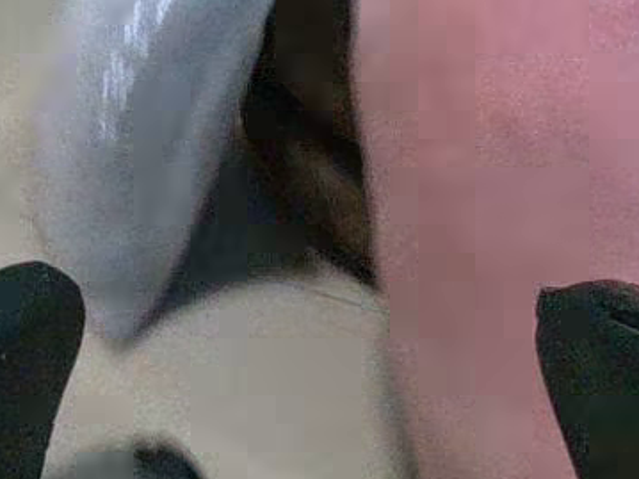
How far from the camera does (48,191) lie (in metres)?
0.63

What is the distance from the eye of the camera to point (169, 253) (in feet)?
2.13

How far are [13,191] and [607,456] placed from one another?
0.84 metres

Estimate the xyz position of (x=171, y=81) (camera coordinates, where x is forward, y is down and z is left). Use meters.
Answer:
(0.534, -0.117, 0.109)

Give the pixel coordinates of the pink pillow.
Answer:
(568, 180)

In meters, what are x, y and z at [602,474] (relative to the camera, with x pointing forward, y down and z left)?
(0.090, 0.028, -0.034)

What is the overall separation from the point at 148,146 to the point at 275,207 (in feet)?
0.89

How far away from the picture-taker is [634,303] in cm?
8.9

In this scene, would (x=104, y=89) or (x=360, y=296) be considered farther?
(x=360, y=296)

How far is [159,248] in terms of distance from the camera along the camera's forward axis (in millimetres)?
638

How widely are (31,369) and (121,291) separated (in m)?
0.59

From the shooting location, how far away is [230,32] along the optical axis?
1.695ft

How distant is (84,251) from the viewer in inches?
24.77

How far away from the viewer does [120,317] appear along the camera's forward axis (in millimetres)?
669

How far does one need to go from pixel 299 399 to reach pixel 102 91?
1.047 feet

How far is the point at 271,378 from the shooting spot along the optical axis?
0.68 meters
